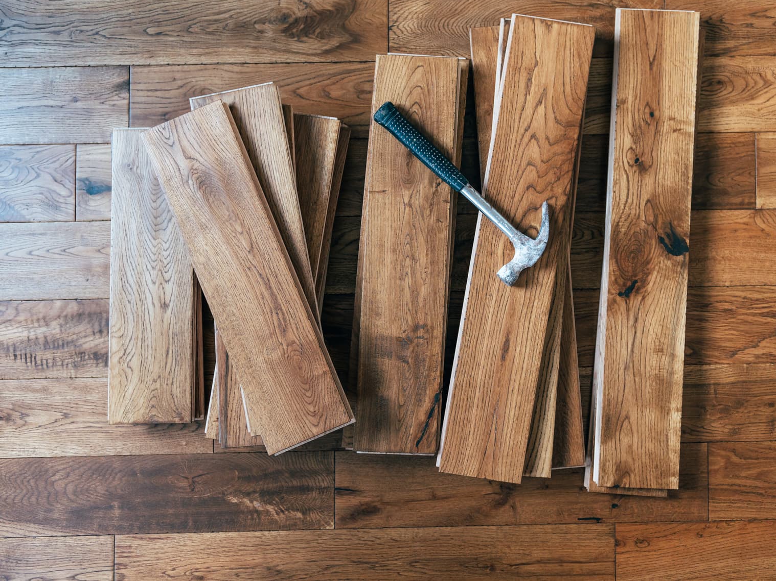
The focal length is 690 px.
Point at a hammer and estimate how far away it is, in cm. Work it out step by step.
Location: (467, 191)
Edge pixels: (381, 107), (536, 262)
Apparent span = sqrt((536 - 381)**2 + (262 - 107)**2) = 219 px
Real span ~ 32.0 cm
Depth = focal length * real span / apparent span = 690 * 32.0 / 219 = 100.8 cm
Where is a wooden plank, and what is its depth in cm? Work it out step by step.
Location: (647, 252)
Edge pixels: (635, 487), (659, 13)
Apparent span = sqrt((659 - 635)**2 + (487 - 13)**2) = 475 px
Real span ~ 73.2 cm
Depth = focal length * real span / apparent span = 690 * 73.2 / 475 = 106.3 cm
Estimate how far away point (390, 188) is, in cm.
105.6
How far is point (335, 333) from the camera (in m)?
1.13
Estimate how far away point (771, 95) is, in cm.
115.2
